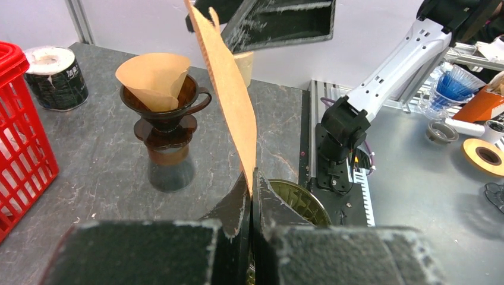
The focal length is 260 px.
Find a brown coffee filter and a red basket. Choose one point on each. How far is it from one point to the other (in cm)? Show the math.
Brown coffee filter: pixel (151, 74), depth: about 38.1 cm
Red basket: pixel (28, 165), depth: about 39.0 cm
Gap in the image plane: about 23.7 cm
Depth gap = 39.0 - 38.1 = 0.9 cm
Distance = sqrt(gap in the image plane^2 + depth gap^2) = sqrt(23.7^2 + 0.9^2) = 23.7 cm
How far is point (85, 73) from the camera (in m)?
0.68
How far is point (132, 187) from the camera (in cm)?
47.9
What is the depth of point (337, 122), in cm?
50.1
